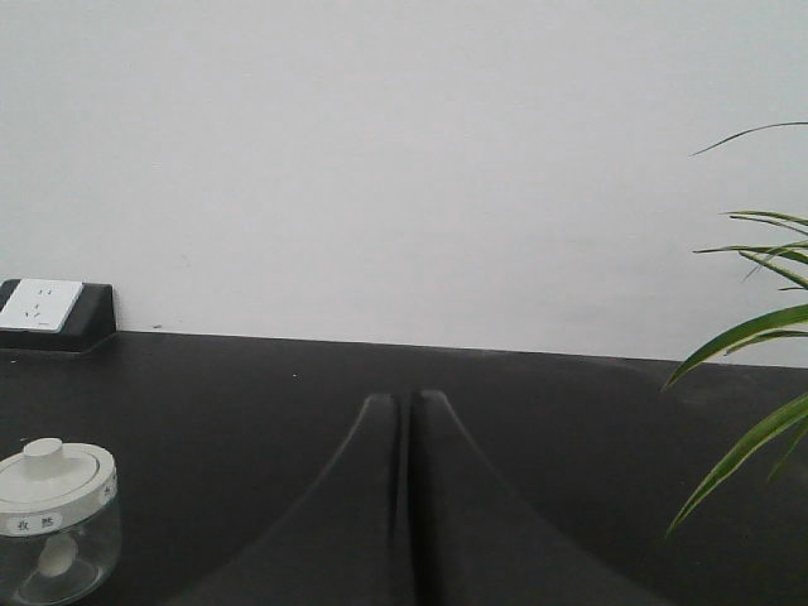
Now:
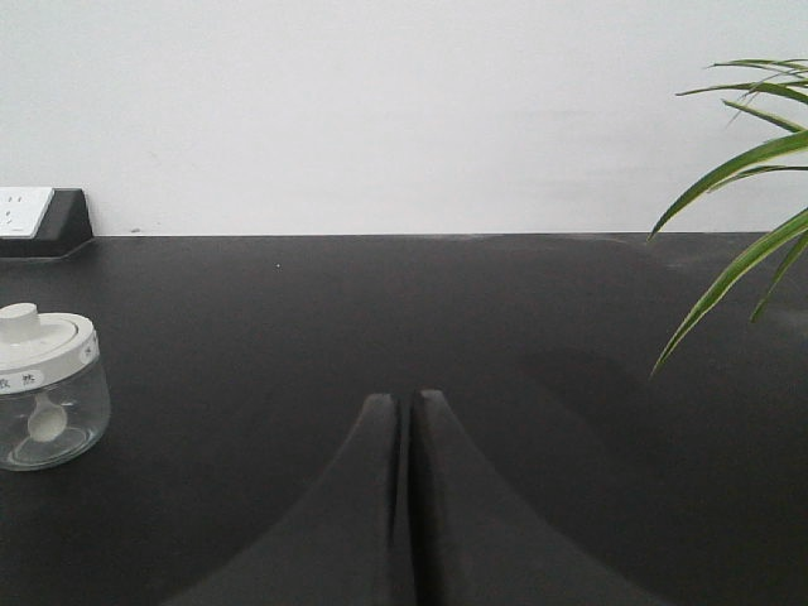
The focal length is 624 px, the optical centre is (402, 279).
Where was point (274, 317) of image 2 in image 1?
[287, 438]
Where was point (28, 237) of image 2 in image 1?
[53, 332]
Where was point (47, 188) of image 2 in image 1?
[77, 283]
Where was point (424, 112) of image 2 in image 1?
[446, 232]
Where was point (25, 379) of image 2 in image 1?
[44, 522]
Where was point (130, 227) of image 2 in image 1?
[152, 323]
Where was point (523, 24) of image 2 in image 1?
[545, 158]
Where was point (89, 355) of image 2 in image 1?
[107, 495]
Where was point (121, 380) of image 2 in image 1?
[132, 505]
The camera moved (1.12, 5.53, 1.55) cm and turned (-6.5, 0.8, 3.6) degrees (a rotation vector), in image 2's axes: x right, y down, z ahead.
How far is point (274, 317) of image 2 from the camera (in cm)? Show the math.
Match in image 1: (287, 438)
Lens distortion: small
With the camera's turn undone = (287, 438) rotated by (6.5, -0.8, -3.6) degrees = (288, 372)
Parallax in y = 372 − 317 = 55 px
Pixels from centre = 372 − 279 = 93 px
Depth = (focal length × move down − pixels from centre × move ahead) / parallax = (624 × 5.53 − 93 × 1.55) / 55 = (3450.72 − 144.15) / 55 = 3306.57 / 55 = 60.1 cm
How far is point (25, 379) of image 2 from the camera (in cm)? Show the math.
Match in image 1: (44, 522)
Lens distortion: small
With the camera's turn undone = (44, 522) rotated by (6.5, -0.8, -3.6) degrees = (60, 466)
Parallax in y = 466 − 379 = 87 px
Pixels from centre = 466 − 279 = 187 px
Depth = (focal length × move down − pixels from centre × move ahead) / parallax = (624 × 5.53 − 187 × 1.55) / 87 = (3450.72 − 289.85) / 87 = 3160.87 / 87 = 36.3 cm
